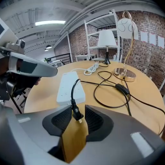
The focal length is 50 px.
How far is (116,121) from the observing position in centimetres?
4.5

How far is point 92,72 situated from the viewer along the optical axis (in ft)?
1.008

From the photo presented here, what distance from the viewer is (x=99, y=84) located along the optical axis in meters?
0.212

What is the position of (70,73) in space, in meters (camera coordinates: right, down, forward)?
(-0.074, -0.056, 0.288)

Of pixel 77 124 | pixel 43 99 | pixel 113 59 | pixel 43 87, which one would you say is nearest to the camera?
pixel 77 124

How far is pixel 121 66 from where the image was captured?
41.7cm

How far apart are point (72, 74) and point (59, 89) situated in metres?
0.136

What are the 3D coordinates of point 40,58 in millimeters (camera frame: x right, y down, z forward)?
(-4786, -2714, 4042)

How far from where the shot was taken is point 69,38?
2.503 meters

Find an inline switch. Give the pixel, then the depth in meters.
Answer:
(122, 89), 0.156 meters

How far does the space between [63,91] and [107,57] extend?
23.03 inches

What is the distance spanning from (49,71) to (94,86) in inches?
6.98

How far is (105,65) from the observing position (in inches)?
17.60

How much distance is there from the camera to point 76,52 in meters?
2.741

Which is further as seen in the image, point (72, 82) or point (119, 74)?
point (119, 74)

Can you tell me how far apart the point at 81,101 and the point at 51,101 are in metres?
0.116

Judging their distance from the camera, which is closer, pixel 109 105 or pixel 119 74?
pixel 109 105

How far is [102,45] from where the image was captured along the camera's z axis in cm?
39.9
